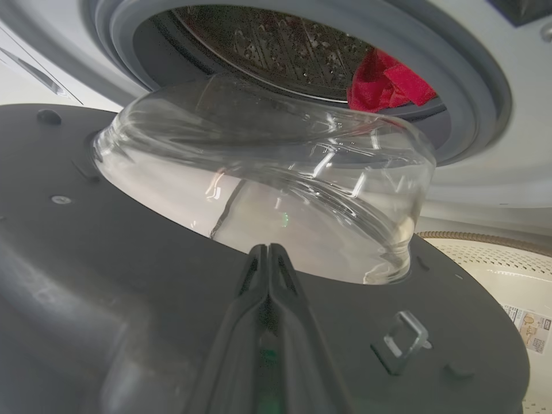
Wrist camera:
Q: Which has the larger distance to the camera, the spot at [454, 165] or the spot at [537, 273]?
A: spot at [537, 273]
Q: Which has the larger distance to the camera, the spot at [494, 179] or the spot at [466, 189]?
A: spot at [466, 189]
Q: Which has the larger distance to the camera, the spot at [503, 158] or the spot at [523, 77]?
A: spot at [503, 158]
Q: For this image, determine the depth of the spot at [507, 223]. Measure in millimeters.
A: 385
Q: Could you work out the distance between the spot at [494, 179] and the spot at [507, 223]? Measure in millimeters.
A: 138
